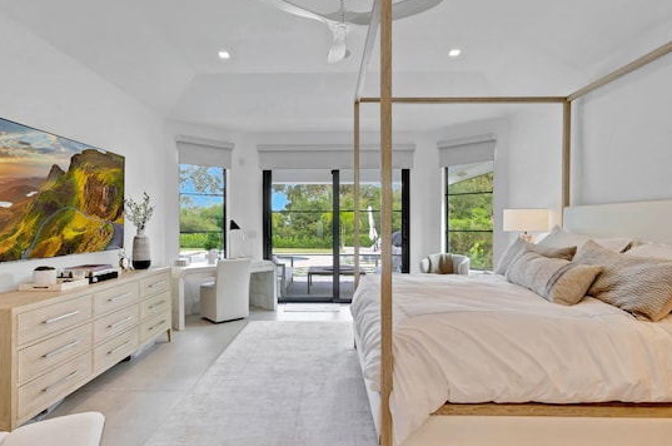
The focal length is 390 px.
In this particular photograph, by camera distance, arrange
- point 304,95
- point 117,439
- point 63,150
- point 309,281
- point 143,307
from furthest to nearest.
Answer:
point 309,281 → point 304,95 → point 143,307 → point 63,150 → point 117,439

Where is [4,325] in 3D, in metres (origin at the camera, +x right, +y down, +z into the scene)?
(-1.74, 0.53, 2.01)

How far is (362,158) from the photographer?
18.4 ft

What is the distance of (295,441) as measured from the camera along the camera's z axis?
214 cm

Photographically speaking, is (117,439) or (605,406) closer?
(605,406)

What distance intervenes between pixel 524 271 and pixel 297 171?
12.1 ft

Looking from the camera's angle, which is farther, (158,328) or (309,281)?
(309,281)

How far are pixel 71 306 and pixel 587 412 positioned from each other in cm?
291

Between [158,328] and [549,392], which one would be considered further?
[158,328]

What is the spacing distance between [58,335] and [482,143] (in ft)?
15.9

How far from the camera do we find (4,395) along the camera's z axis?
2029 mm

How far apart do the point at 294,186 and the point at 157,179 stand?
1.92m

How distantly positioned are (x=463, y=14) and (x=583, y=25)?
939 millimetres

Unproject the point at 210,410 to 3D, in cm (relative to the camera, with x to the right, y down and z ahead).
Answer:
(-79, 118, 247)

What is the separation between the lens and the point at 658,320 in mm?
1951

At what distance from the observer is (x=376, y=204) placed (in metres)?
5.73

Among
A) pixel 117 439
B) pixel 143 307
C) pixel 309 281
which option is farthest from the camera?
pixel 309 281

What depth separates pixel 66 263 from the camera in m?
3.06

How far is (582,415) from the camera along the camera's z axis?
1.82 meters

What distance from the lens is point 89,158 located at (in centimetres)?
317

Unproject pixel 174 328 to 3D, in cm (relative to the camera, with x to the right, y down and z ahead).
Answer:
(-177, 115, 425)

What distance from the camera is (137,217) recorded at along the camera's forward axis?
12.8 ft

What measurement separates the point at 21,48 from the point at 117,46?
30.9 inches
